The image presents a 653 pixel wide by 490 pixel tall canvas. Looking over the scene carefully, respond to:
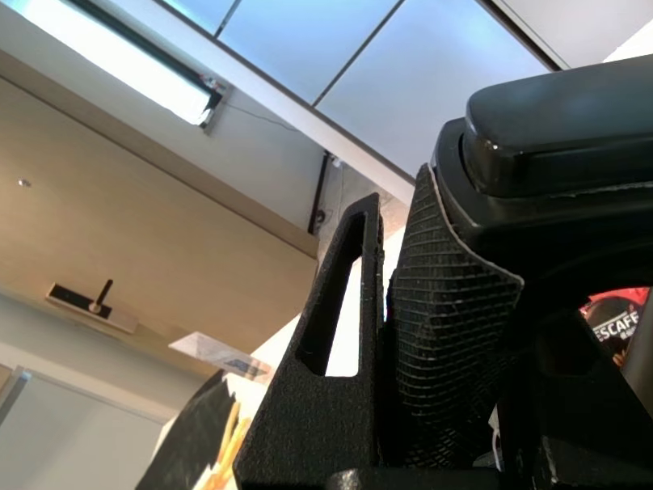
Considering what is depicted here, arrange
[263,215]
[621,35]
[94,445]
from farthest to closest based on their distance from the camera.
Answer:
[263,215] → [94,445] → [621,35]

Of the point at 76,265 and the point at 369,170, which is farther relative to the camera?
the point at 76,265

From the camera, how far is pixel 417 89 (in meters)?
1.73

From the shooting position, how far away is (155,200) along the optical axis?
288.7cm

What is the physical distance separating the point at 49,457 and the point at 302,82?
151.2cm

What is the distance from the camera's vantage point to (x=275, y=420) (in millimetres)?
76

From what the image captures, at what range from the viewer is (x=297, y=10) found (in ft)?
5.16

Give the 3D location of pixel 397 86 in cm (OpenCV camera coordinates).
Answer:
(24.0, -52.8, 173.0)

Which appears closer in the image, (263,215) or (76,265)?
(76,265)

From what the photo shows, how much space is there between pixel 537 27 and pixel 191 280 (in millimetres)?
1976

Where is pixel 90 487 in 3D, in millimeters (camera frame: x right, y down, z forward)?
(-802, 830, 1886)

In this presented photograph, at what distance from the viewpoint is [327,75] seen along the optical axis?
5.663 feet

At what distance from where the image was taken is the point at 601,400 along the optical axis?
0.07 m

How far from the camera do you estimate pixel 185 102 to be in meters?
3.90

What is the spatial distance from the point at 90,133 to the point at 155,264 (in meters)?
0.81

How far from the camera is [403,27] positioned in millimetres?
1573

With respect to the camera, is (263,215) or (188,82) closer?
(263,215)

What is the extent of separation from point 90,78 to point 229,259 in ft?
4.58

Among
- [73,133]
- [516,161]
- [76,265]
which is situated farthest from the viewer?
[73,133]

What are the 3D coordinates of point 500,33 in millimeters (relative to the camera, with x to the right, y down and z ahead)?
(541, -656, 1561)

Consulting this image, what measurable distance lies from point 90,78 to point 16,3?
19.71 inches

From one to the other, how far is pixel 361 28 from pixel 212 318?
5.416 feet

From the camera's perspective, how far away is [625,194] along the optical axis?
56 mm
